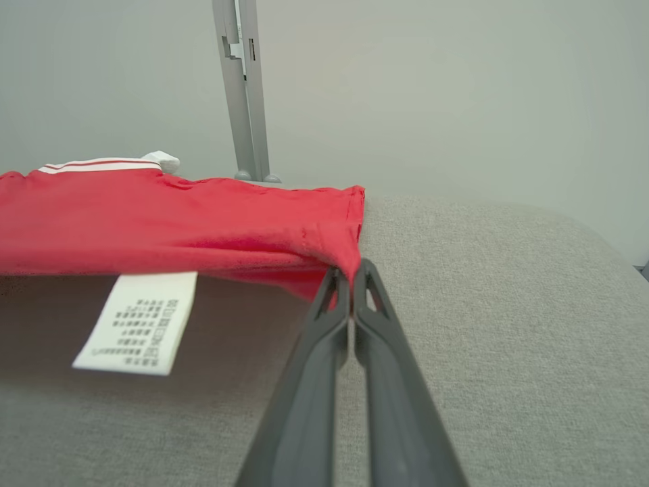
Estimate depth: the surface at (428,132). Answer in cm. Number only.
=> 65.9
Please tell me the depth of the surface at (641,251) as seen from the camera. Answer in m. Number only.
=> 0.744
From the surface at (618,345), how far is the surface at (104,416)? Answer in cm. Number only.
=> 34.8
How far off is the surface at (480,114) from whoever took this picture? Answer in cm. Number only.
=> 62.7
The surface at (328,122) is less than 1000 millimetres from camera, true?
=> Yep.
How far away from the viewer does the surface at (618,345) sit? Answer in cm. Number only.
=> 23.7
